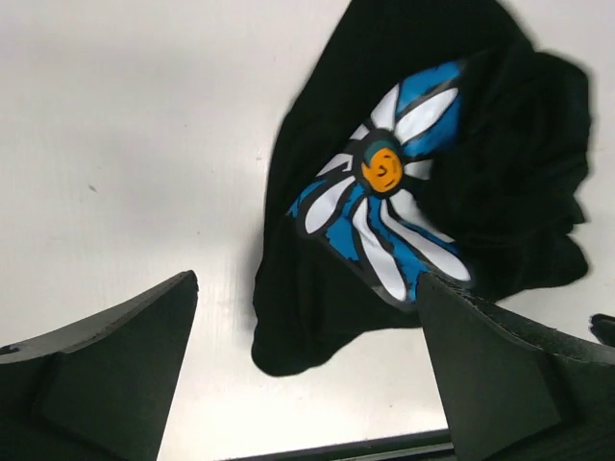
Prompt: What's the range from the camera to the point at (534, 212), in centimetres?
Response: 28.2 centimetres

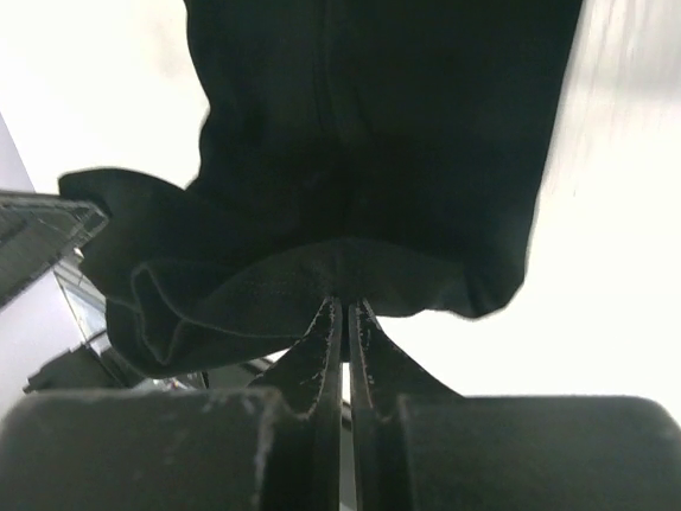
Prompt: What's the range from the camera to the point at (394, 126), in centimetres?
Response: 23.9 centimetres

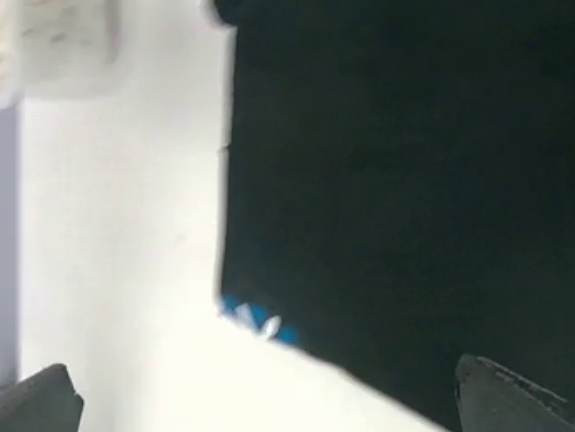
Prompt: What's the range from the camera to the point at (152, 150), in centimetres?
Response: 53.4 centimetres

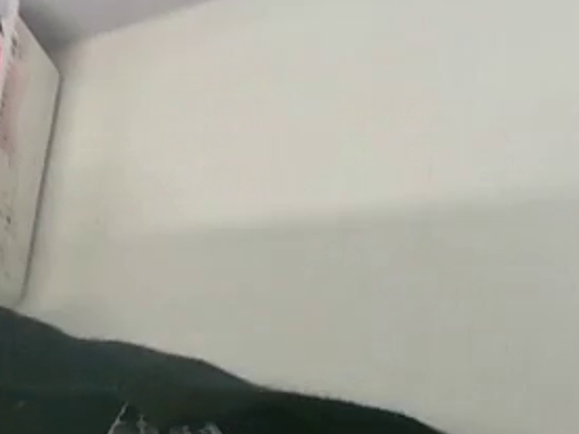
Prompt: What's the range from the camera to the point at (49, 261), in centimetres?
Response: 77.5 centimetres

